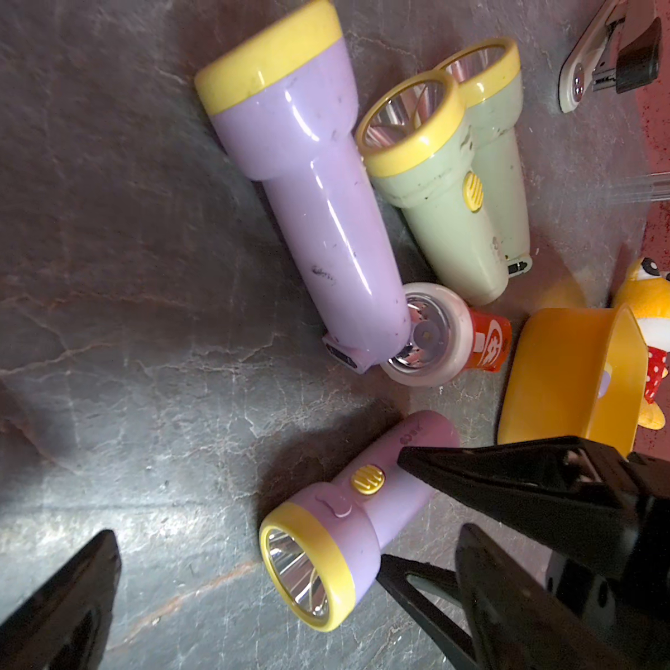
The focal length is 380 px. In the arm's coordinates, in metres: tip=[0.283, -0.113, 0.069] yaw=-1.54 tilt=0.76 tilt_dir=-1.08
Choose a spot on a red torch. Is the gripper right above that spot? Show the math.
Red torch: at (440, 337)
Going straight down, the gripper lands at: (184, 458)
Error right in the picture ≈ 0.107 m
Error up in the picture ≈ 0.036 m
Picture right, in the arm's axes = (cos(yaw), sin(yaw)) = (cos(-1.54), sin(-1.54)) = (0.031, -1.000)
Picture up, in the arm's axes = (-sin(yaw), cos(yaw)) = (1.000, 0.031)
Move = error right × picture right + error up × picture up = 0.107 × (0.031, -1.000) + 0.036 × (1.000, 0.031) = (0.039, -0.106) m
New position = tip + move = (0.283, -0.113) + (0.039, -0.106) = (0.322, -0.219) m
Length of the move = √(0.039² + (-0.106)²) = 0.113 m
Lined up (within 0.02 m)? 0.113 ≥ 0.02, so no
